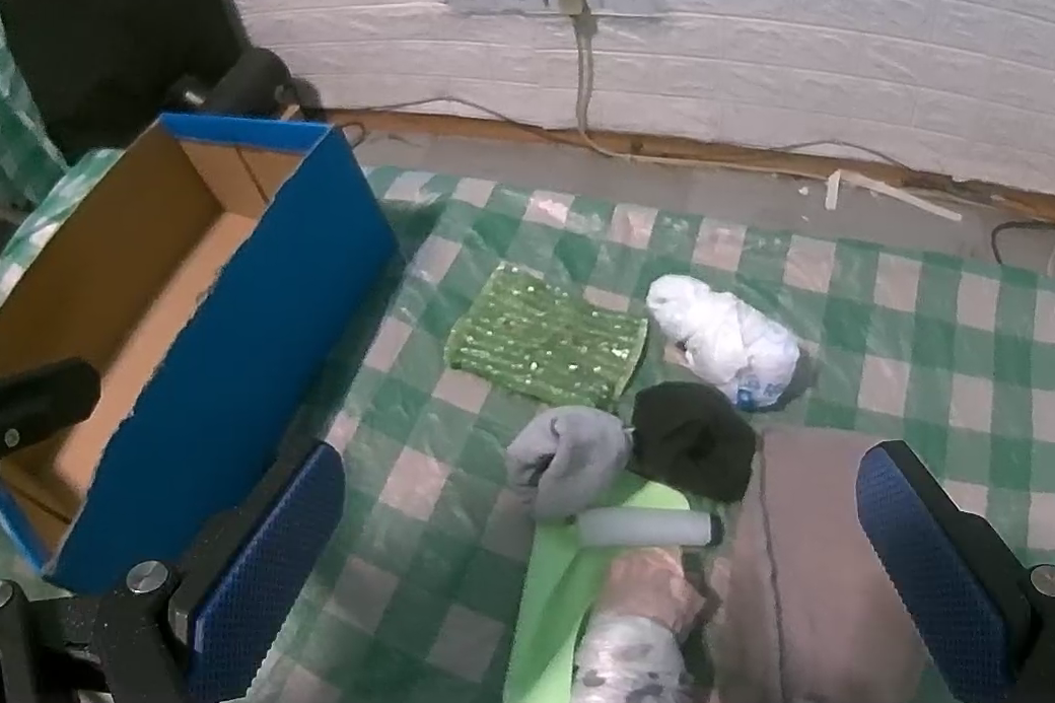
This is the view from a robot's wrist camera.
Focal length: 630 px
Should a planner that only sees the right half of the picture be able to grasp the folded grey garment at (x=815, y=587)? Format: JSON
Answer: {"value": "yes"}
A caption banner slides in from one edge of the photo. From which edge, top or bottom, must it come to cover the patterned roll at (x=628, y=681) before the grey sock ball at (x=569, y=455)? Format: JSON
Answer: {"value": "bottom"}
